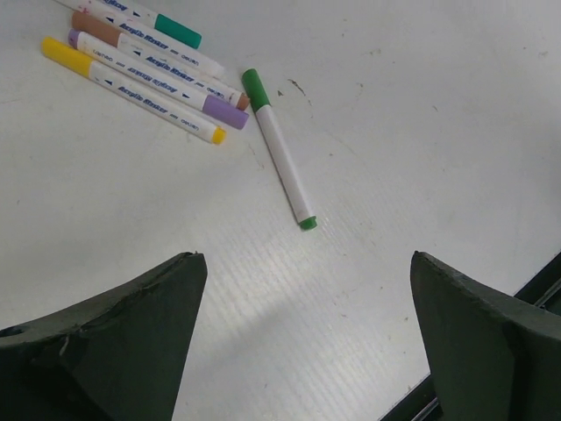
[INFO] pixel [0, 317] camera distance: 21.1 cm.
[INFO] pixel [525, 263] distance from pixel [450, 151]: 11.6 cm.
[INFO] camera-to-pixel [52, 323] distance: 8.3 cm.
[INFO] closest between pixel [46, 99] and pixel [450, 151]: Pixel [46, 99].
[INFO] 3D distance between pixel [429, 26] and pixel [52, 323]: 38.2 cm.
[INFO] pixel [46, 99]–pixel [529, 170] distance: 39.0 cm.
